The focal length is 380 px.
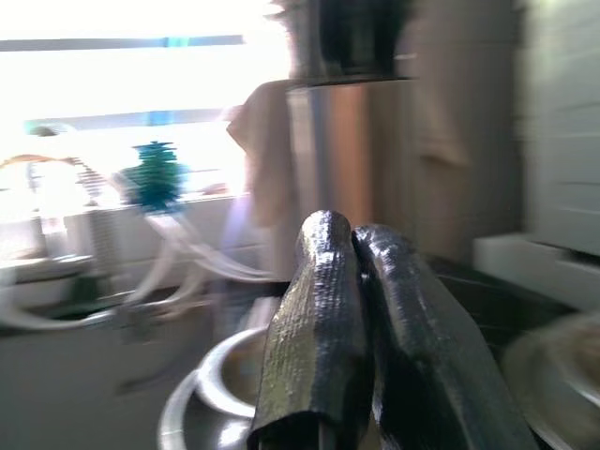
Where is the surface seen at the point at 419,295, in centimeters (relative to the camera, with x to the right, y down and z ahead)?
(2.1, 1.3, 6.5)

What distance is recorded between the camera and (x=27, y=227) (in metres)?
0.499

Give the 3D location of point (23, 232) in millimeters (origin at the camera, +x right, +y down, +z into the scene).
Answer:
(-369, 19, 500)

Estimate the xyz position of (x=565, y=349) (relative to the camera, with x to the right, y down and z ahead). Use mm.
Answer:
(169, 83, 238)

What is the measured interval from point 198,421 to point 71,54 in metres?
0.564

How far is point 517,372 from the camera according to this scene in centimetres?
24.1

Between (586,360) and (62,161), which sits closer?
(586,360)

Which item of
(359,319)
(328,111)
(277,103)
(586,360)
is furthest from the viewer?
(277,103)

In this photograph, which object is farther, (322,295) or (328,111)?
(328,111)

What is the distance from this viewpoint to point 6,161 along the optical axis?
0.465m

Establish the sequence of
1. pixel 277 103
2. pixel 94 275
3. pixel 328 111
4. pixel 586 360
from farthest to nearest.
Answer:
1. pixel 94 275
2. pixel 277 103
3. pixel 328 111
4. pixel 586 360

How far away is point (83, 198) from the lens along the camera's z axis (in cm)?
51.2

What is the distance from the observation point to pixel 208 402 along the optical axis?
22.3 cm

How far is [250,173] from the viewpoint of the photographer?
0.441m

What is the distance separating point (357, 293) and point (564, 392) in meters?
0.223

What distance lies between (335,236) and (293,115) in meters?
0.321

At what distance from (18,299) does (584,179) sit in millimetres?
701

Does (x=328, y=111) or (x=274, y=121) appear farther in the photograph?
(x=274, y=121)

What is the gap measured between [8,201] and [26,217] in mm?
28

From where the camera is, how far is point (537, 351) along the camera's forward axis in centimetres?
25.1

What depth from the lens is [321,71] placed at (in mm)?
354

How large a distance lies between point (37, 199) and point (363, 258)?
550 millimetres

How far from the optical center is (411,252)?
0.255 feet
